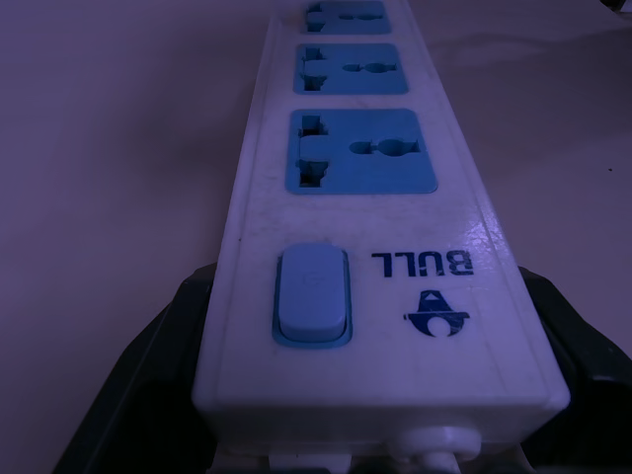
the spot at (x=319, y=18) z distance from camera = 13.7 cm
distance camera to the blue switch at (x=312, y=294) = 6.2 cm
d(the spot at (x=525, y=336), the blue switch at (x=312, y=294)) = 3.4 cm
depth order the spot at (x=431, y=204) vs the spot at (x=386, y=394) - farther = The spot at (x=431, y=204)
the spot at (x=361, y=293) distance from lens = 6.5 cm
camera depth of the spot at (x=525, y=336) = 6.0 cm
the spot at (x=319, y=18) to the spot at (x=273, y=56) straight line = 3.0 cm
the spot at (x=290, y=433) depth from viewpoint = 6.3 cm
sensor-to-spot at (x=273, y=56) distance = 12.2 cm
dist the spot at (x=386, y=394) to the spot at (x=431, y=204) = 3.9 cm
